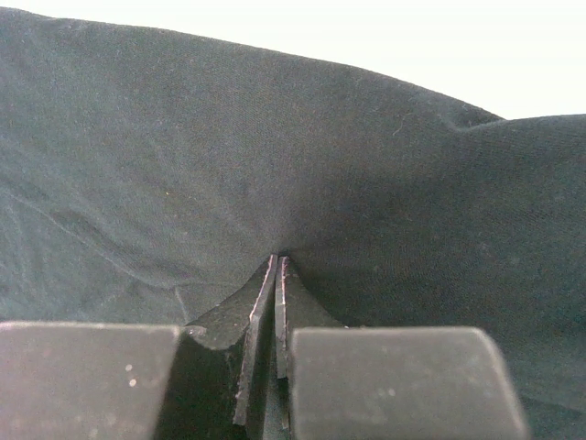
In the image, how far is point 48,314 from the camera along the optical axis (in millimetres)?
272

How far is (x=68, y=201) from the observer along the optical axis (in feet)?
0.693

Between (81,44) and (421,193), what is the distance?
0.523ft

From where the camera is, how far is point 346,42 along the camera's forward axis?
111 millimetres

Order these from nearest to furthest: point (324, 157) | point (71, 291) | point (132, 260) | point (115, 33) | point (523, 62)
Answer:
point (523, 62)
point (324, 157)
point (115, 33)
point (132, 260)
point (71, 291)

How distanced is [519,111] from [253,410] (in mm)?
98

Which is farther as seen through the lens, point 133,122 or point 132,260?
point 132,260

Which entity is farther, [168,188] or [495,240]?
[168,188]

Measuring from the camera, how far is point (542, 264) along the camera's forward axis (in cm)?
9.3

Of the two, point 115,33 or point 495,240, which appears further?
point 115,33

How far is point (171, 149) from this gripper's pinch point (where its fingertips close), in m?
0.067

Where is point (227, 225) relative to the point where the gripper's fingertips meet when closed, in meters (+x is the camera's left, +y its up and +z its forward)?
(0.021, 0.016, 0.000)

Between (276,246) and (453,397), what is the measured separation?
0.365 feet

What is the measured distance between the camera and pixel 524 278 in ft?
0.317

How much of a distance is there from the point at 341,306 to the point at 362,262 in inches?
0.83

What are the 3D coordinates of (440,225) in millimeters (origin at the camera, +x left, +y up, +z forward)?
(-43, 0, 105)

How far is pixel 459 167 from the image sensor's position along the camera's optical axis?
3.74 inches

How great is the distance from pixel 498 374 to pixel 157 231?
165mm

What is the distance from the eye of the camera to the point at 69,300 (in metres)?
0.248

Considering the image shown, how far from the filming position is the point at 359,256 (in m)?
0.120

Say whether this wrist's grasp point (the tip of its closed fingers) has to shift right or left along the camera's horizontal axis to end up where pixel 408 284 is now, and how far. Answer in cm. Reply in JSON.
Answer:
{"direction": "right", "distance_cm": 4.3}

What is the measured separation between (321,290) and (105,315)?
0.536ft

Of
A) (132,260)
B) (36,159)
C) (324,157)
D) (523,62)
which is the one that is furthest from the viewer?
(36,159)

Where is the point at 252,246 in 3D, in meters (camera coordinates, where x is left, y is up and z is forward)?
(0.017, -0.008, 0.146)

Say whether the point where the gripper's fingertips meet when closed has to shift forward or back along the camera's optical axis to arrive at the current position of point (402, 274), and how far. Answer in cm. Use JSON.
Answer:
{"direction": "back", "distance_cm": 3.4}

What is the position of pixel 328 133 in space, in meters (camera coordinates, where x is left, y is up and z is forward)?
(-0.011, 0.029, 0.113)

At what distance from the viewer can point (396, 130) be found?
101 millimetres
